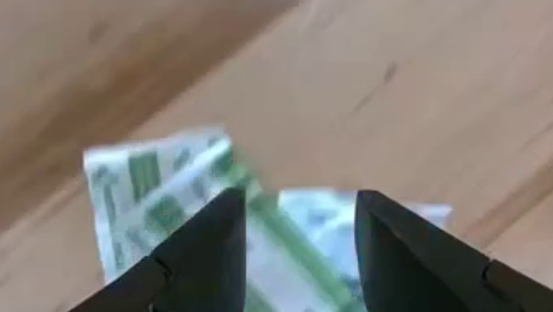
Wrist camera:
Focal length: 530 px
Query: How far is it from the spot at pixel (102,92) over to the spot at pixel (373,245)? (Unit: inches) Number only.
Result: 2.9
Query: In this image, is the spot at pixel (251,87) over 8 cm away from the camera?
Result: Yes.
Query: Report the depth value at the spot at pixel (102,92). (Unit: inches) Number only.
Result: 4.9
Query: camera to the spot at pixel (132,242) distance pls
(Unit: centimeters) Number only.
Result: 13.3
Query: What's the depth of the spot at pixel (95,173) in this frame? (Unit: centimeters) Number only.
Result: 12.8
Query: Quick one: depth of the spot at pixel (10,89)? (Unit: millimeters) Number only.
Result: 117
